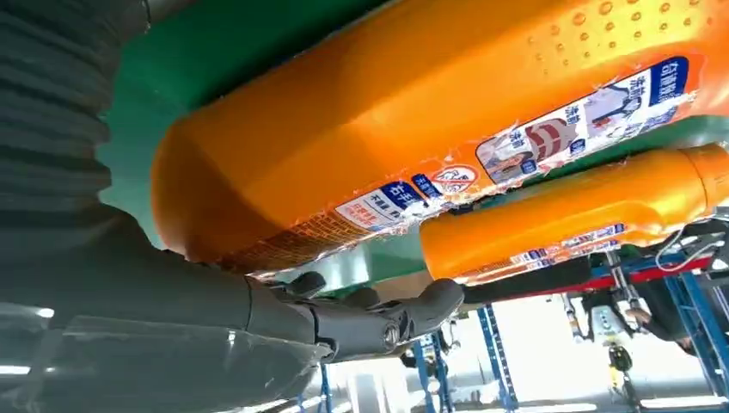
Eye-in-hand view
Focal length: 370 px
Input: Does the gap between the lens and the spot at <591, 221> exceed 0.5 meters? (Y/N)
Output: N
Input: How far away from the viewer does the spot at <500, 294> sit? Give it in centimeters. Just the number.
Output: 75.5
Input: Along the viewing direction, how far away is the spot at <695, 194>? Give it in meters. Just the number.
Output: 0.281
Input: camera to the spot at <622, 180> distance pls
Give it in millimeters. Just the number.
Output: 300
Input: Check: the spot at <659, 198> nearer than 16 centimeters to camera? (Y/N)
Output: N
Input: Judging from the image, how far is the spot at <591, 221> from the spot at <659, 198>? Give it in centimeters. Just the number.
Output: 4.9
